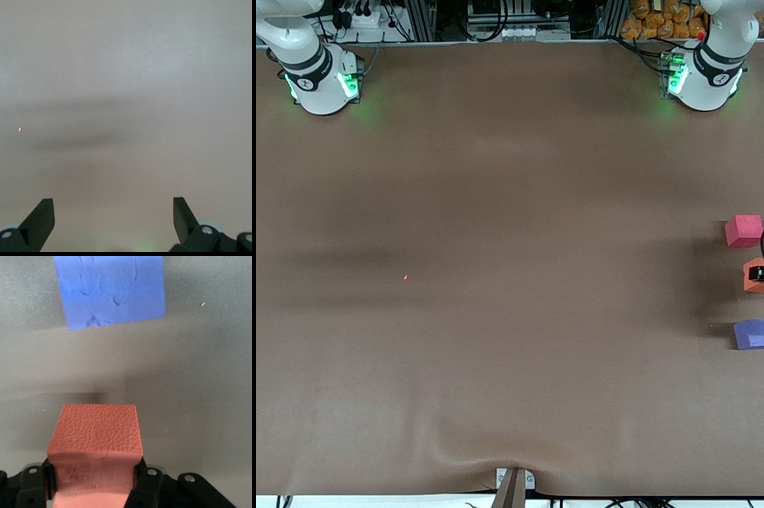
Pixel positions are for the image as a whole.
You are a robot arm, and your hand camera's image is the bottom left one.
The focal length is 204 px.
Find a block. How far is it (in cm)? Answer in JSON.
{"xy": [94, 458], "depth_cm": 12.0}
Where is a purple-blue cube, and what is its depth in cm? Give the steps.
Location: (110, 288)
Opposite edges: (60, 293), (163, 287)
Size in pixels = √((163 - 60)² + (293 - 287)²) = 103 px
True size ≈ 6.0 cm
Distance = focal length × true size / size in pixels = 204 × 6.0 / 103 = 11.9 cm
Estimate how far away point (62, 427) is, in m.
0.140
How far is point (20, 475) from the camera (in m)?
0.116
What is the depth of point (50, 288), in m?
0.167
